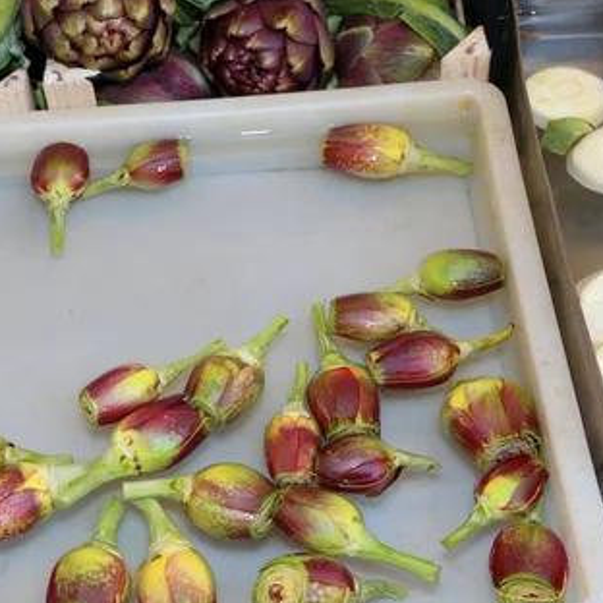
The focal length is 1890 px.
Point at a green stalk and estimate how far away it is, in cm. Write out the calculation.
Location: (395, 559)
Edges: (356, 545), (439, 574)
Span in the image = sqrt((439 - 356)^2 + (574 - 545)^2) = 88 px
Real span: about 4.7 cm
Distance from the camera = focal length * real span / span in the image = 1890 * 4.7 / 88 = 100.9 cm
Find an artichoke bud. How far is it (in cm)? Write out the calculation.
Location: (339, 530)
Edges: (275, 497), (437, 576)
Span in the image = sqrt((437 - 275)^2 + (576 - 497)^2) = 180 px
Real span: about 9.6 cm
Distance from the camera = focal length * real span / span in the image = 1890 * 9.6 / 180 = 100.8 cm
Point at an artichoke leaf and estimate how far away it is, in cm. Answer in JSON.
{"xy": [401, 8], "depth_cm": 125.1}
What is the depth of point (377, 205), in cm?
120.5
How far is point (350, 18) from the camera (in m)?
1.27
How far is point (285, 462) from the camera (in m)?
1.03
